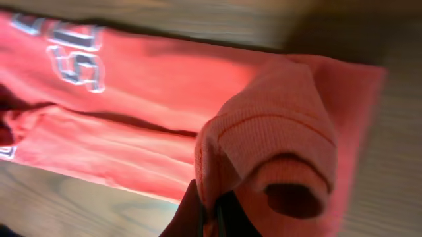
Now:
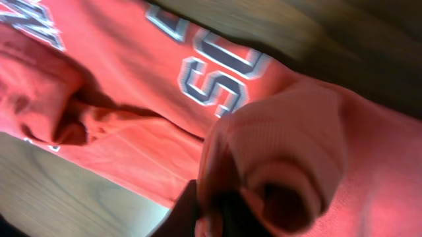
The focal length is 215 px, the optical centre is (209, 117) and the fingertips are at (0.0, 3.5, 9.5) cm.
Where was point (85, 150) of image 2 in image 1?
[27, 150]
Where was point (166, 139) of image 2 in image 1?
[67, 122]
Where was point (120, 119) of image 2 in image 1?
[28, 114]
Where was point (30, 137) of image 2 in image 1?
out of view
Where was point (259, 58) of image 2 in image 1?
[95, 31]
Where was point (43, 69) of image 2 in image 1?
out of view
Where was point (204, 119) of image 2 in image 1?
[82, 97]
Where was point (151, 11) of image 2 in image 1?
[13, 18]
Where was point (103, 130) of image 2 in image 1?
[21, 128]
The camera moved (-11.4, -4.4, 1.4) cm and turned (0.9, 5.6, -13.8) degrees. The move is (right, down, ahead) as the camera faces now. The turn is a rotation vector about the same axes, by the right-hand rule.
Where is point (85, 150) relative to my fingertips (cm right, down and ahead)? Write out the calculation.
Same point in image 1: (27, 150)
Lens distortion: small
With the camera's turn undone = (27, 150) rotated by (-0.9, -5.6, 13.8) degrees = (-16, 105)
Disparity in x = -16 - 85 = -101 px
Pixels from centre = -16 - 209 = -225 px
Depth = (focal length * move right - pixels from centre * move ahead) / disparity = (215 * (-11.4) - (-225) * 1.4) / (-101) = (-2451 - (-315)) / (-101) = -2136 / (-101) = 21.1 cm
Right of the camera = (x - centre x) * depth / focal length = (85 - 209) * 21.1 / 215 = -12.2 cm
Down from the camera = (y - centre y) * depth / focal length = (150 - 117) * 21.1 / 215 = 3.2 cm
Offset = (right, down, depth) - fingertips = (-12.2, 3.2, 21.1) - (0.0, 3.5, 9.5) = (-12.2, -0.3, 11.6) cm
Would the fingertips close on that exact spot? no
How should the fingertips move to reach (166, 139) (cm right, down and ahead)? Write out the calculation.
Same point in image 1: (67, 122)
Lens distortion: small
With the camera's turn undone = (67, 122) rotated by (-0.9, -5.6, 13.8) degrees = (38, 87)
Disparity in x = 38 - 166 = -128 px
Pixels from centre = 38 - 209 = -171 px
Depth = (focal length * move right - pixels from centre * move ahead) / disparity = (215 * (-11.4) - (-171) * 1.4) / (-128) = (-2451 - (-239.4)) / (-128) = -2211.6 / (-128) = 17.3 cm
Right of the camera = (x - centre x) * depth / focal length = (166 - 209) * 17.3 / 215 = -3.5 cm
Down from the camera = (y - centre y) * depth / focal length = (139 - 117) * 17.3 / 215 = 1.8 cm
Offset = (right, down, depth) - fingertips = (-3.5, 1.8, 17.3) - (0.0, 3.5, 9.5) = (-3.5, -1.7, 7.8) cm
Would the fingertips close on that exact spot? no
